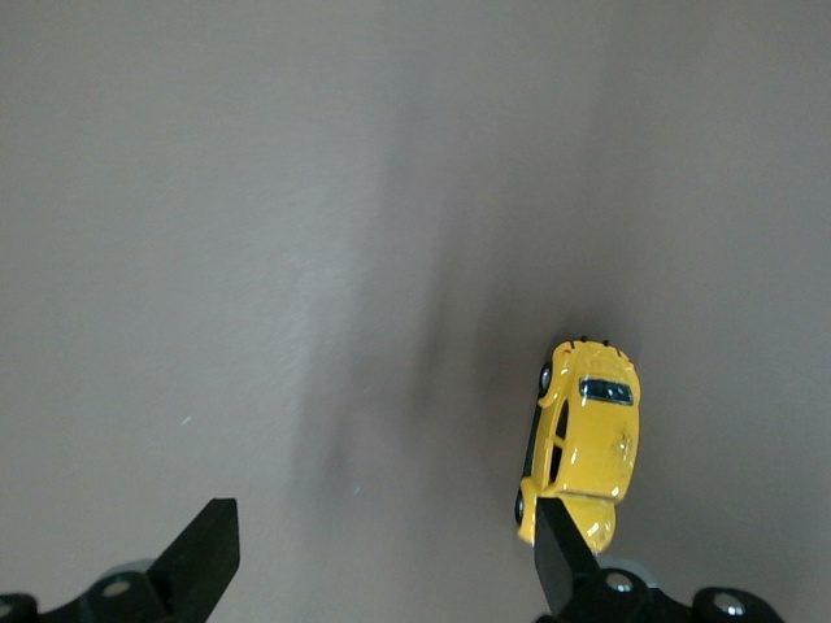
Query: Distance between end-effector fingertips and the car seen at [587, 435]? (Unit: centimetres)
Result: Estimated at 11.1 centimetres.
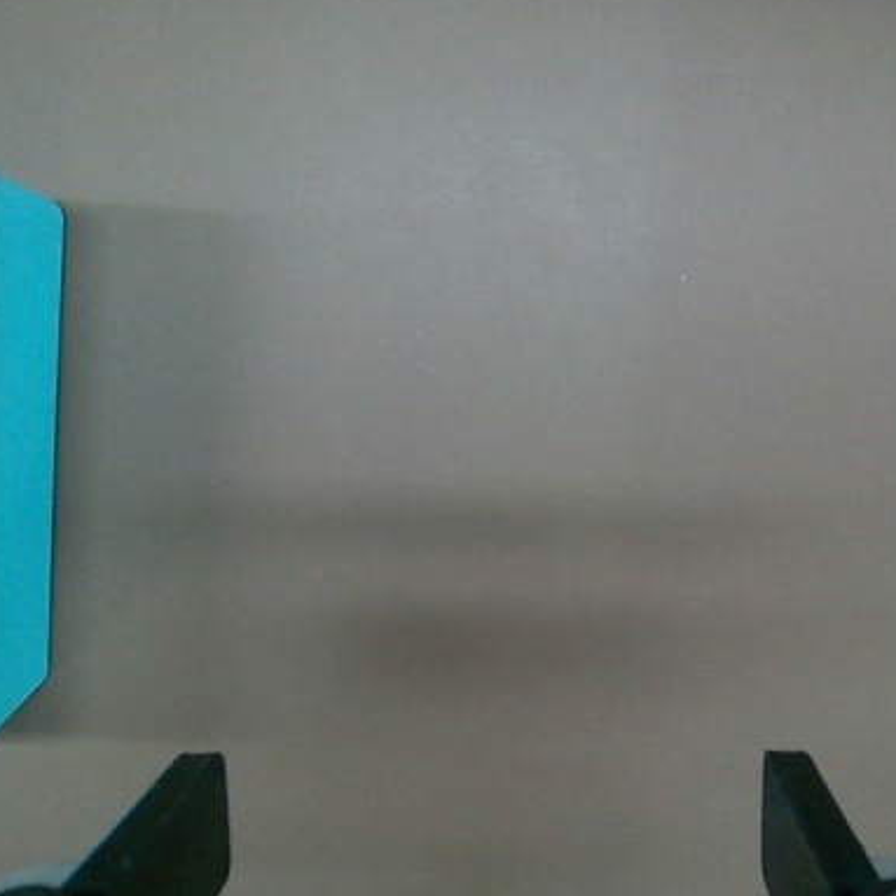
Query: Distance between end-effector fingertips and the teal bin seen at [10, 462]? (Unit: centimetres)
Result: Estimated at 43.4 centimetres.
